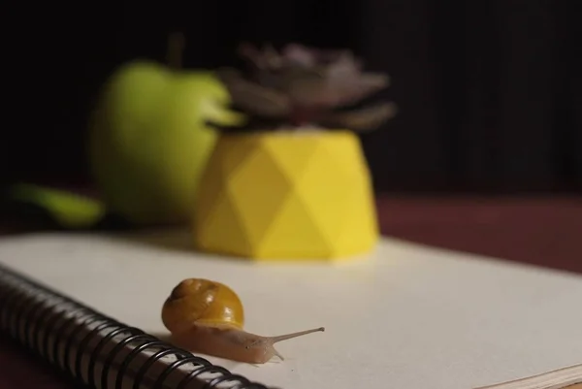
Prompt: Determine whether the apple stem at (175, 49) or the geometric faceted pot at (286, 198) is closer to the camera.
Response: The geometric faceted pot.

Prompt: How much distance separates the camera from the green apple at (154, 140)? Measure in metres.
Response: 0.61m.

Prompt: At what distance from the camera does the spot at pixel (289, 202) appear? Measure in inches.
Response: 20in.

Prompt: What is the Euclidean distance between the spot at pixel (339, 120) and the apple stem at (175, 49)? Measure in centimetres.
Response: 14cm.

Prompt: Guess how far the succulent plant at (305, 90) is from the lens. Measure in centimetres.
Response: 52cm.

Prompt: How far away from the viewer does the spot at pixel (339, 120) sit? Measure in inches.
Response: 21in.

